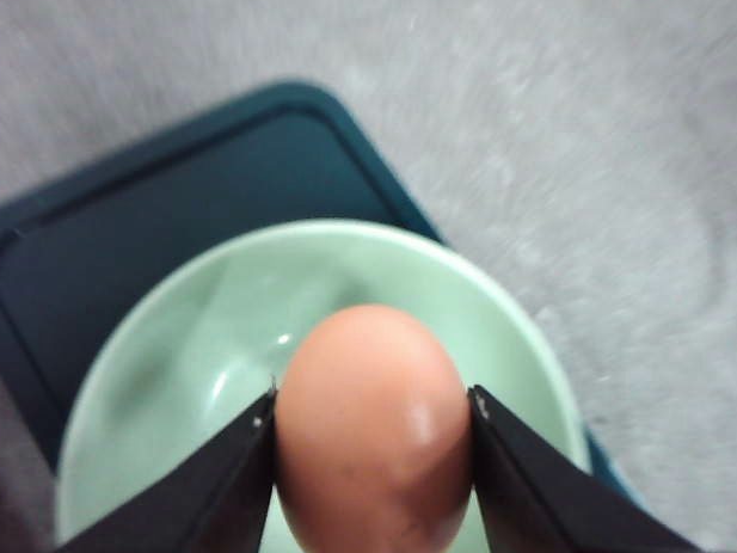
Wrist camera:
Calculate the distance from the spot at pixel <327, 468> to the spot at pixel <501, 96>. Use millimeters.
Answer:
Somewhere around 221 mm.
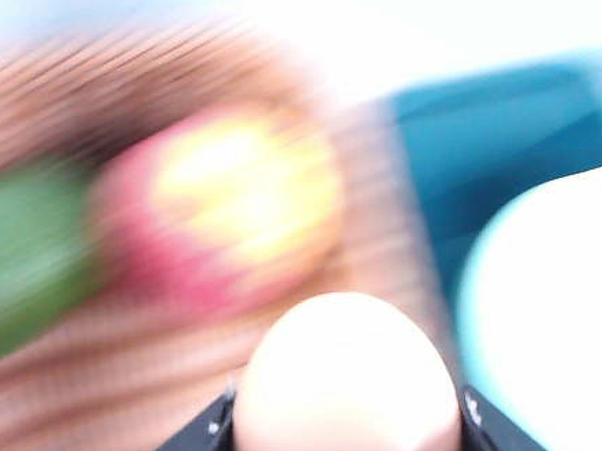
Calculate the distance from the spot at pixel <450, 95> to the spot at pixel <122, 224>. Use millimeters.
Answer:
Somewhere around 199 mm.
